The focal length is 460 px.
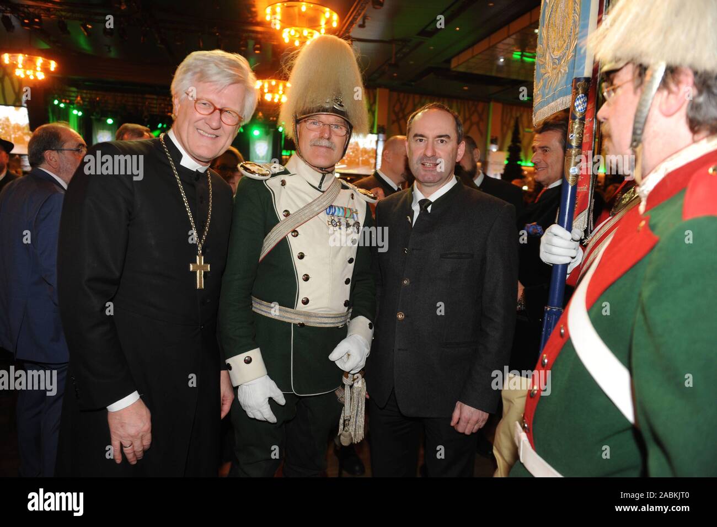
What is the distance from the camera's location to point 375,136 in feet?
37.4

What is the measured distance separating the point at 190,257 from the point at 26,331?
1592mm

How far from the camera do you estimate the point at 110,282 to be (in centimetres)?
144

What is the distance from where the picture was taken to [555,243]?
5.14 ft

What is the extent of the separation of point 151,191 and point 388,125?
11223mm

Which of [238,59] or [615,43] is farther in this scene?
[238,59]

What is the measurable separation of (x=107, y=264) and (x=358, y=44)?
351 inches

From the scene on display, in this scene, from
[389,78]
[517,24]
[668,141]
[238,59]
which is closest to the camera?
[668,141]

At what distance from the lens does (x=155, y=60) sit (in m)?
11.0

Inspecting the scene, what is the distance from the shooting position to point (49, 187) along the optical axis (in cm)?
265

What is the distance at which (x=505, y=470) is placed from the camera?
1.32 m

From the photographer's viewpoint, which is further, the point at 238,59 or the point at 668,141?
the point at 238,59

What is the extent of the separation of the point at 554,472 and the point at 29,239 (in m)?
2.80

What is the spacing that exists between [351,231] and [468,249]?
500 mm

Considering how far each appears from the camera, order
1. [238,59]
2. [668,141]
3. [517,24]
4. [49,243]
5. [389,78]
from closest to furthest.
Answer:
[668,141] → [238,59] → [49,243] → [517,24] → [389,78]

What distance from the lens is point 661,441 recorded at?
72cm

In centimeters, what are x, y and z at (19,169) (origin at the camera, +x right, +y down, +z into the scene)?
(-460, -127, 627)

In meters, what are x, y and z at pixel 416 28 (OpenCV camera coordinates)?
(1.02, -4.16, 8.22)

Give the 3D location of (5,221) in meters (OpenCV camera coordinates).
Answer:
(-2.02, -0.24, 2.65)

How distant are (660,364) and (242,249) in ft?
4.64

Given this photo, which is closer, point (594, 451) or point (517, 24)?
point (594, 451)

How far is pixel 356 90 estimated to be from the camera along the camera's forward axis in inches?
80.5

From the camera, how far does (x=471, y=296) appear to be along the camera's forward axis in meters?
1.94
